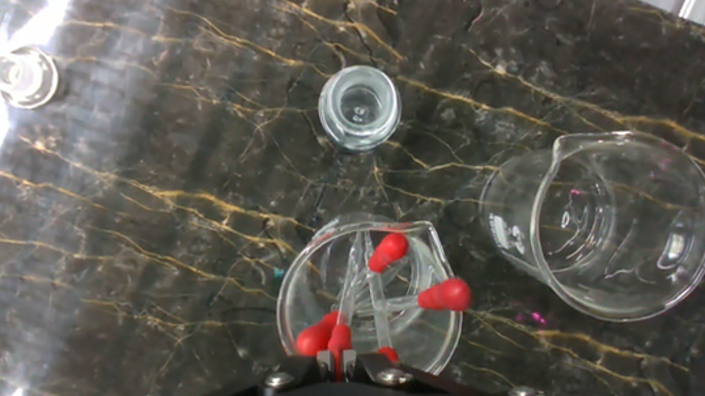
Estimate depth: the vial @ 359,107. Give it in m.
0.303 m.
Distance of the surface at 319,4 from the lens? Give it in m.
It's about 0.366 m away.
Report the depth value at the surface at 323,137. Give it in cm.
Somewhere near 37.1 cm.
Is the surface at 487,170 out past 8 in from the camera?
yes
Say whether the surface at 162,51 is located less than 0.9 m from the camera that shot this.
yes
